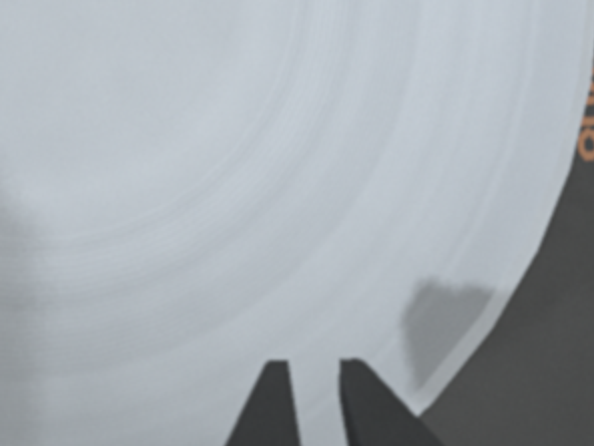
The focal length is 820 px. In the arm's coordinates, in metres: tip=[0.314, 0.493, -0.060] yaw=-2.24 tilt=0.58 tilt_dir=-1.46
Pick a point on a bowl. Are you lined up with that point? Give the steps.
Bowl: at (125, 103)
Going straight down, the gripper lands at: (198, 323)
Gap right in the picture: about -0.008 m
Gap up in the picture: about 0.036 m
Picture right, in the arm's axes = (cos(yaw), sin(yaw)) = (cos(-2.24), sin(-2.24)) = (-0.620, -0.784)
Picture up, in the arm's axes = (-sin(yaw), cos(yaw)) = (0.784, -0.620)
Move = gap right * picture right + gap up * picture up = -0.008 * (-0.620, -0.784) + 0.036 * (0.784, -0.620) = (0.033, -0.016) m
Goal = tip + move = (0.314, 0.493) + (0.033, -0.016) = (0.347, 0.477) m
Distance to move = sqrt(0.033^2 + (-0.016)^2) = 0.037 m
Lined up (within 0.02 m)? 0.037 >= 0.02, so no
